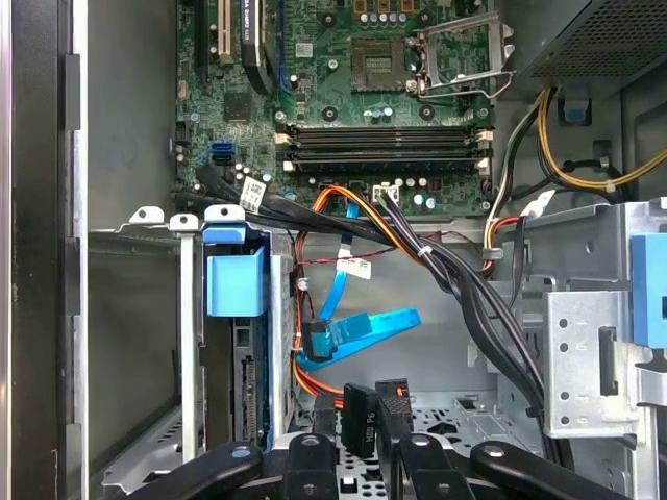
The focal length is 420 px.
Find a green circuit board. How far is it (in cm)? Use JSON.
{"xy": [320, 51], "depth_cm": 32.2}
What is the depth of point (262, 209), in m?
0.255
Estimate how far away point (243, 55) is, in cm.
25.5
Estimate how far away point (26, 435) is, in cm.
16.2
